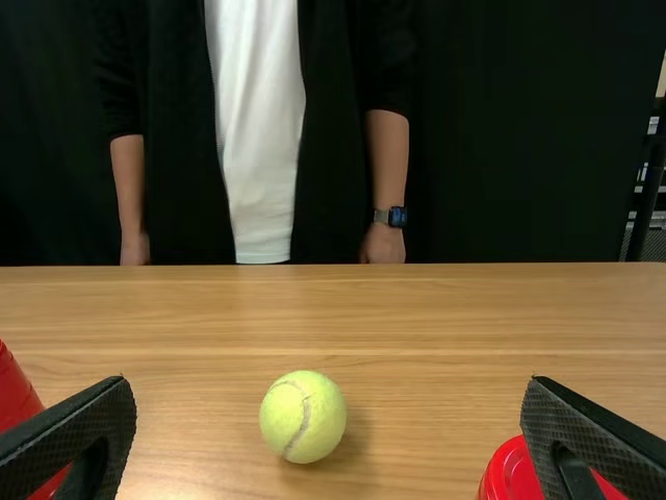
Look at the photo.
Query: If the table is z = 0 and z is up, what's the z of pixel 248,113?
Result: Relative to the table, the height of pixel 248,113 is 234 millimetres.
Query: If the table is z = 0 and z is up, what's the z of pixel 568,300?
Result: Measured up from the table, pixel 568,300 is at 0 millimetres.
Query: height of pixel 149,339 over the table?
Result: Pixel 149,339 is 0 millimetres above the table.
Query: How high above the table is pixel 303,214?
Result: Pixel 303,214 is 70 millimetres above the table.
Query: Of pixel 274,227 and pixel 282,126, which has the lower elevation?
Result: Of pixel 274,227 and pixel 282,126, pixel 274,227 is lower.
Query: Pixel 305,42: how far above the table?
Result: Relative to the table, the height of pixel 305,42 is 327 millimetres.
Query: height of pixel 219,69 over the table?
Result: Relative to the table, the height of pixel 219,69 is 298 millimetres.
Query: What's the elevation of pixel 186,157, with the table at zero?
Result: Relative to the table, the height of pixel 186,157 is 172 millimetres.
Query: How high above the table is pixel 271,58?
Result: Pixel 271,58 is 308 millimetres above the table.
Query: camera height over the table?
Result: The lens's height over the table is 262 millimetres.
